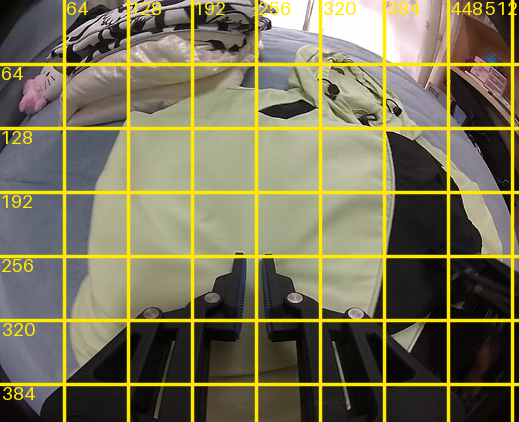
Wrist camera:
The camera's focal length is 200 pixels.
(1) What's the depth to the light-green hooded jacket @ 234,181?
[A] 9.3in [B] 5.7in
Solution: B
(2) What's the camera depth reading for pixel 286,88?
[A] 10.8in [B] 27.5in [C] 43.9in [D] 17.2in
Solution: A
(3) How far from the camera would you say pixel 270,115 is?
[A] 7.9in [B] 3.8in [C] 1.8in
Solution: A
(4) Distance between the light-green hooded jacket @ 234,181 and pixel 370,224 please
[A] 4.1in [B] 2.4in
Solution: A
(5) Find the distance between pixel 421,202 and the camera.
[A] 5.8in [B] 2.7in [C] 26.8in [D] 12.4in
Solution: A
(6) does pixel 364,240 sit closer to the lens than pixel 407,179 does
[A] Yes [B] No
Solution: A
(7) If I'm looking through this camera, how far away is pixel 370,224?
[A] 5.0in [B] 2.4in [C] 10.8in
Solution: A
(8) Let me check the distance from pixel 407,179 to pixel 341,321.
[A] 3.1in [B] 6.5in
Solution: B
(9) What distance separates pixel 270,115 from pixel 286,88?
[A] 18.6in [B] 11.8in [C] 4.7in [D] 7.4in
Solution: C
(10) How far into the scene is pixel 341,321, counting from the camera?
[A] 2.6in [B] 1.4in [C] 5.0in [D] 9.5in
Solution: A
